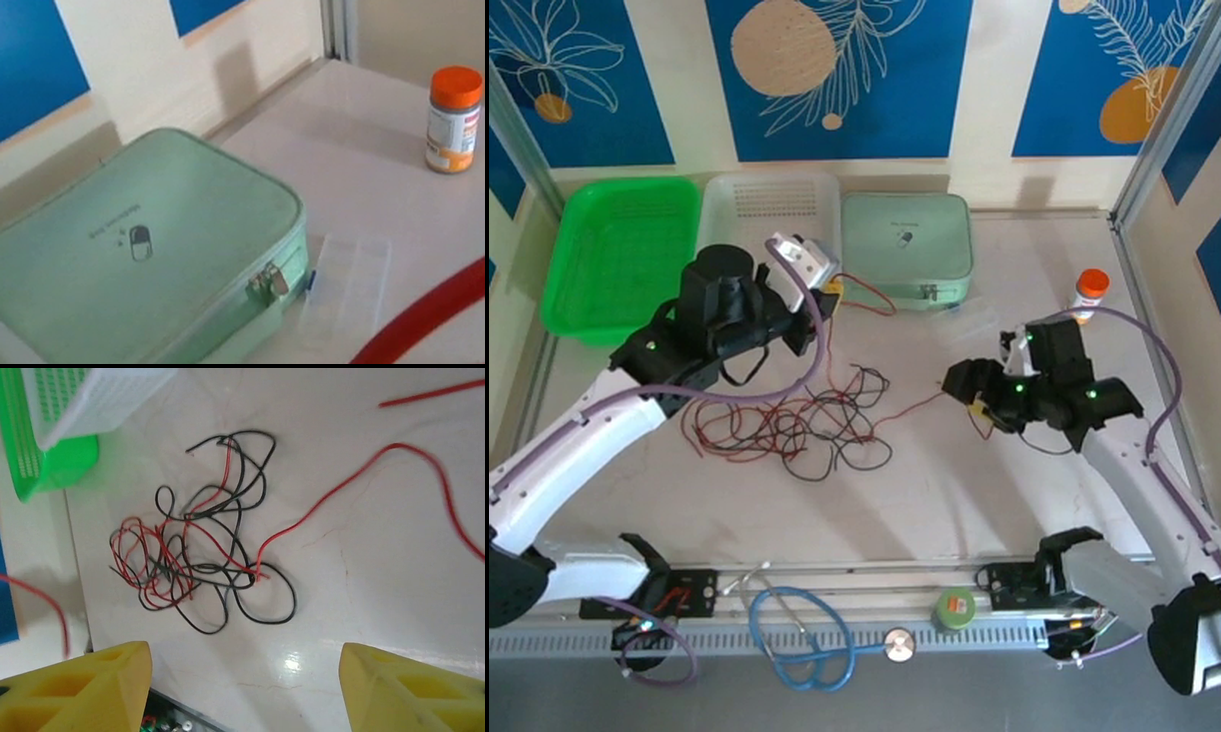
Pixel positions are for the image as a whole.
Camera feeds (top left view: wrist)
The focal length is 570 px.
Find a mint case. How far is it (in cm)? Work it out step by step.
Position in the image: (134, 281)
Endpoints: (42, 357), (267, 174)
Size in the image = √((267 − 42)² + (357 − 174)²) = 290 px
Real size ≈ 23.7 cm
Depth = focal length × real size ÷ size in the image = 570 × 23.7 ÷ 290 = 46.6 cm
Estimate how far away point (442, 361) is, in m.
0.475
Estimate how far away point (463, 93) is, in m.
0.561
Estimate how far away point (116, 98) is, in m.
0.619
